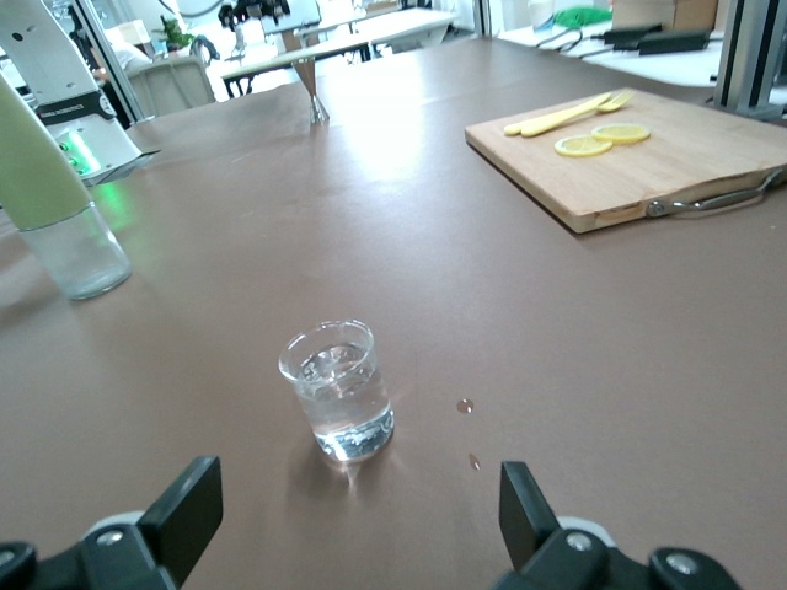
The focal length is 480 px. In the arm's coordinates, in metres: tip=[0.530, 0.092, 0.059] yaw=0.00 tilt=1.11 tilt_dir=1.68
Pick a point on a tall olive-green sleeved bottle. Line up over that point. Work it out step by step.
Tall olive-green sleeved bottle: at (44, 197)
Spot straight below the gripper: (405, 566)
Gap right in the image ≈ -0.310 m
Gap up in the image ≈ 0.319 m
Image right, in the arm's axes = (cos(yaw), sin(yaw)) = (cos(0.00), sin(0.00)) = (1.000, 0.000)
Image up, in the arm's axes = (-sin(yaw), cos(yaw)) = (0.000, 1.000)
Move = gap right × image right + gap up × image up = -0.310 × (1.000, 0.000) + 0.319 × (0.000, 1.000) = (-0.310, 0.319) m
New position = tip + move = (0.530, 0.092) + (-0.310, 0.319) = (0.220, 0.411) m
Distance to move = √((-0.310)² + 0.319²) = 0.445 m
Lined up before moving (within 0.02 m)? 0.445 ≥ 0.02, so no
